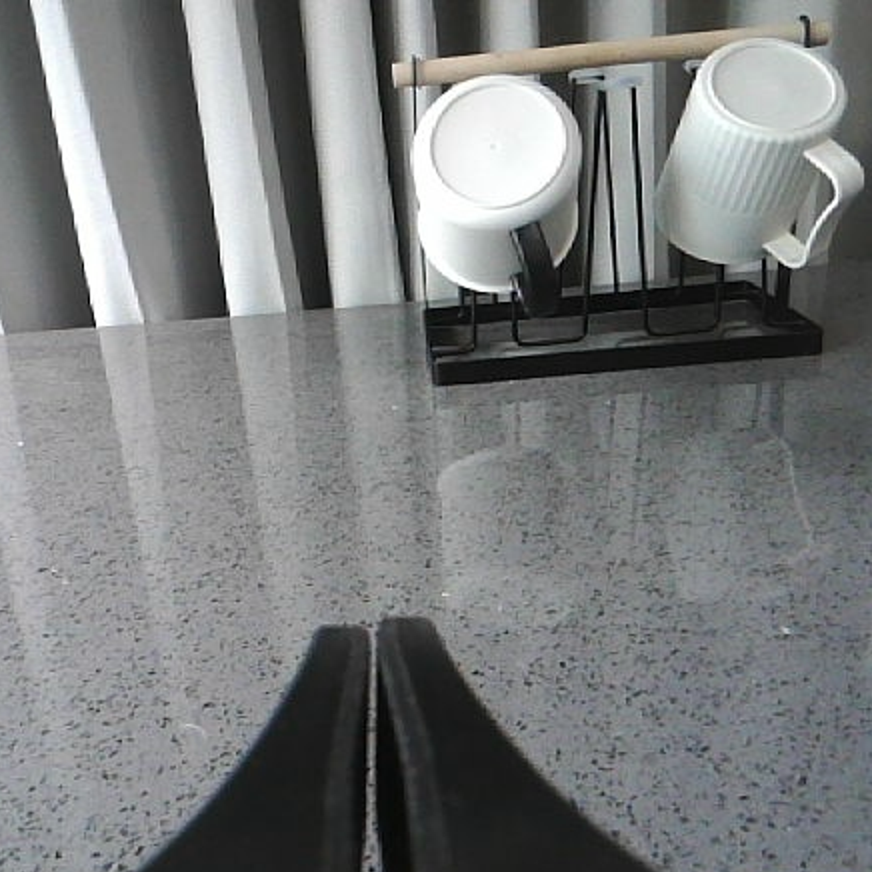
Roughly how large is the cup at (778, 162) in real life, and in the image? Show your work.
Real span ≈ 9.8 cm
Opposite edges: (678, 126), (858, 191)
Span in pixels = √((858 − 678)² + (191 − 126)²) = 191 px
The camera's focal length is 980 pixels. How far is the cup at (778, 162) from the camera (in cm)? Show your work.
Distance = focal length × real span / span in pixels = 980 × 9.8 / 191 = 50.3 cm
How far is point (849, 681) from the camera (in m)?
0.289
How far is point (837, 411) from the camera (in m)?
0.487
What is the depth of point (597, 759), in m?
0.267
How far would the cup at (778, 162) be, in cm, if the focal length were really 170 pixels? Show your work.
Distance = focal length × real span / span in pixels = 170 × 9.8 / 191 = 8.7 cm
